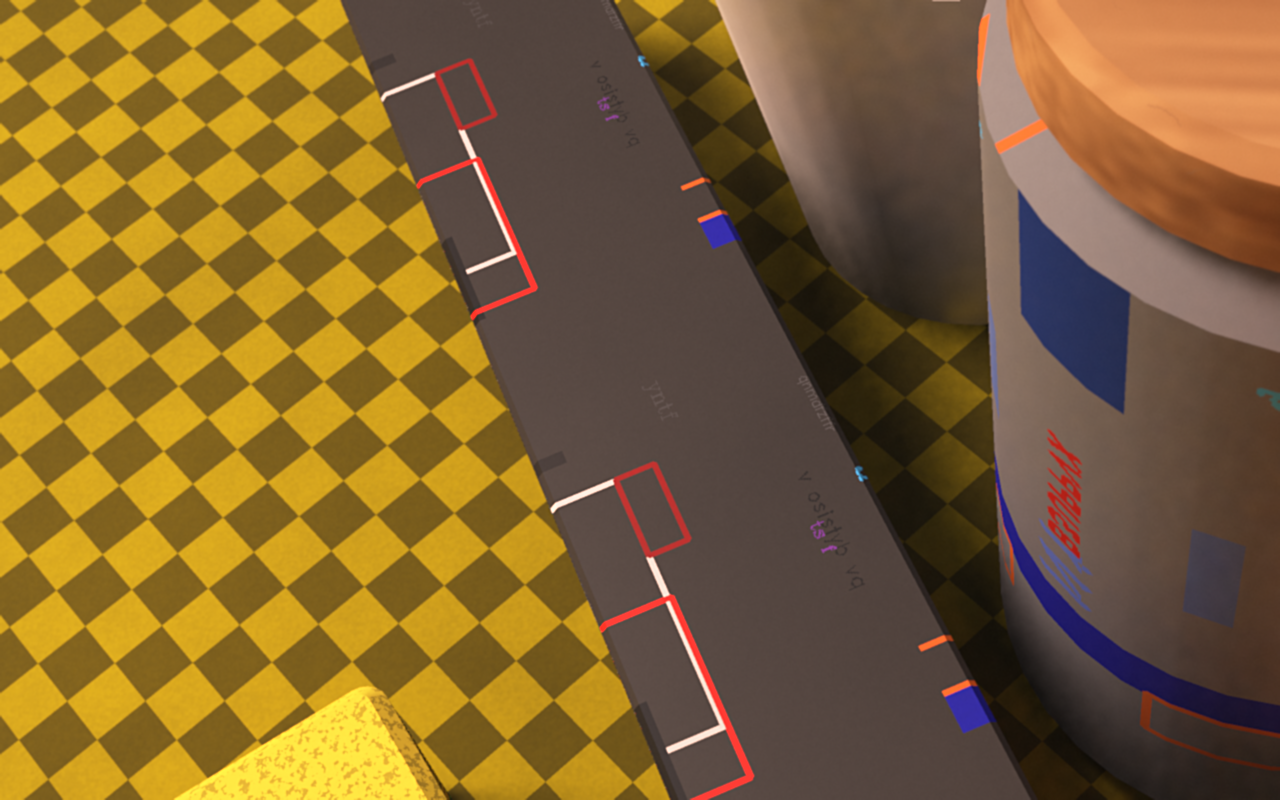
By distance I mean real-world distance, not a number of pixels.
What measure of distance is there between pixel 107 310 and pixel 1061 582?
179mm

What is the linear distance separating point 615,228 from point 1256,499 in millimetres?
106

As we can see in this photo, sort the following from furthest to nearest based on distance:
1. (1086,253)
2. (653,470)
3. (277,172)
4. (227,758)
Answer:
(277,172)
(227,758)
(653,470)
(1086,253)

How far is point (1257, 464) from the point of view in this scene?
18.9 cm

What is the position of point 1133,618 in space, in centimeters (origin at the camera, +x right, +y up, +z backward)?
(5.5, -2.4, -22.8)

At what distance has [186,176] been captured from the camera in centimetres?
35.9

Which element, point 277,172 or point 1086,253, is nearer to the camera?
point 1086,253

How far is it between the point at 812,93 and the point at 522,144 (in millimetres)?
42

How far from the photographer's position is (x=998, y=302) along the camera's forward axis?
0.213 metres

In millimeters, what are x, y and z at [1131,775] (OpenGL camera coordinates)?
(63, -48, -263)

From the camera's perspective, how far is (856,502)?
246 millimetres

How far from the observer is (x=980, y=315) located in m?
0.312

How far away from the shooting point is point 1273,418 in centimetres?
18.2

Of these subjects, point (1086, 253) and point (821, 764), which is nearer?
point (1086, 253)

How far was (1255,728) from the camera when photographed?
0.772 ft

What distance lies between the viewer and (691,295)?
0.267 m

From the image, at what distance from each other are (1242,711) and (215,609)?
15.3 centimetres

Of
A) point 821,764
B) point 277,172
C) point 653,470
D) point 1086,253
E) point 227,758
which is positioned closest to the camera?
point 1086,253

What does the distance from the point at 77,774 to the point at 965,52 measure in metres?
0.163

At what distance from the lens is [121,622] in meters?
0.312

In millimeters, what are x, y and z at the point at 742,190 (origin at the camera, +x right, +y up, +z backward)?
(17, 34, -337)

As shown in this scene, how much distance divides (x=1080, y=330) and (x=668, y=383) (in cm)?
7.8
